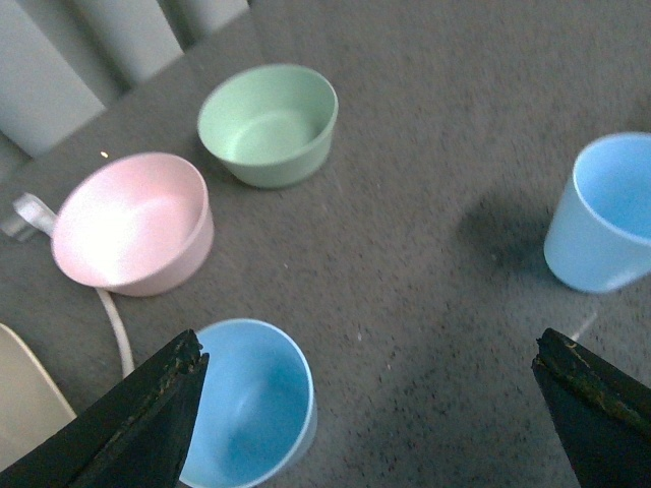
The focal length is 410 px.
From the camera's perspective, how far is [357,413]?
256mm

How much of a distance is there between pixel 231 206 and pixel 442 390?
222 mm

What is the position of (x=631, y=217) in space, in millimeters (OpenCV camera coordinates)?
(202, -22, 265)

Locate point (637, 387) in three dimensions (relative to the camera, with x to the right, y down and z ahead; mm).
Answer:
(60, 26, 77)

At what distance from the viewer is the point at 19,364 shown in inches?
10.79

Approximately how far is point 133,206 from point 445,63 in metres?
0.328

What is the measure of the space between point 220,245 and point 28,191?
0.725 feet

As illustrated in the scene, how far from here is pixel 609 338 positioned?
0.258 meters

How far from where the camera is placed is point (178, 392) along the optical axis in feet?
0.278

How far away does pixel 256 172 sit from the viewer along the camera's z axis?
0.321 metres

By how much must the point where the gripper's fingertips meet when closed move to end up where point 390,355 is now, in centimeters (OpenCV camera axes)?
(3.4, 4.9, 16.9)

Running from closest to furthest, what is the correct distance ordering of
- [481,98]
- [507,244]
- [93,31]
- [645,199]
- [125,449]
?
[125,449] → [645,199] → [507,244] → [481,98] → [93,31]

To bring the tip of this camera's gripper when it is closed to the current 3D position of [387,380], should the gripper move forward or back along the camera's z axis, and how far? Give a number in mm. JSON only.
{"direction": "forward", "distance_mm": 161}

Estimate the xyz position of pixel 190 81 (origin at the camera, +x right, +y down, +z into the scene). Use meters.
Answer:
(-0.151, -0.189, 0.453)

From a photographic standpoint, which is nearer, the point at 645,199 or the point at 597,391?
the point at 597,391

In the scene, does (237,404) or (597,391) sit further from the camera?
(237,404)

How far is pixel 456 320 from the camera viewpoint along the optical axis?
0.276m

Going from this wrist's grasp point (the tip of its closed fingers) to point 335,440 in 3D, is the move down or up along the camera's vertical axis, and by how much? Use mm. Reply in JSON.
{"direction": "down", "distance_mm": 97}

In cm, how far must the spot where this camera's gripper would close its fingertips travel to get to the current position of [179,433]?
4.7

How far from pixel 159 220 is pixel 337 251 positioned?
15.8 cm

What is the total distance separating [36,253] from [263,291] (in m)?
0.211

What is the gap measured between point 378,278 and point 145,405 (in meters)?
0.238

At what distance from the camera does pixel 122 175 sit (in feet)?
1.100

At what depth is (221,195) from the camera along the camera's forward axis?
0.358 meters

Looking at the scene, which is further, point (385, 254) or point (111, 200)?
point (111, 200)

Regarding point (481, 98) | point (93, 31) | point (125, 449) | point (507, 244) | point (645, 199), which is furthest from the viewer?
point (93, 31)

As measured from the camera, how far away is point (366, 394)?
0.855ft
